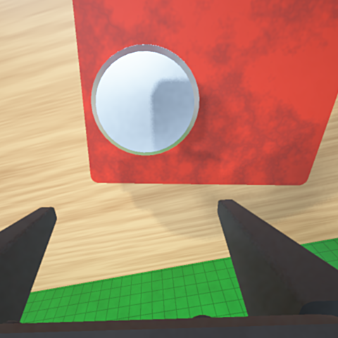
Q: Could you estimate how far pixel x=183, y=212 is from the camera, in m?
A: approximately 0.330 meters
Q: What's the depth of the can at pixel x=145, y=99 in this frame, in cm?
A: approximately 15.2 centimeters
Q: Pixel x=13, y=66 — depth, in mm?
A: approximately 231 millimeters
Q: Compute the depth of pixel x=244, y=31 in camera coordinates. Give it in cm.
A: approximately 23.9 centimeters
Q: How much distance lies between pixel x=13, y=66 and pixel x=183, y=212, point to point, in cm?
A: approximately 27.1 centimeters
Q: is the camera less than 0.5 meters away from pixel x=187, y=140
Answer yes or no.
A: yes
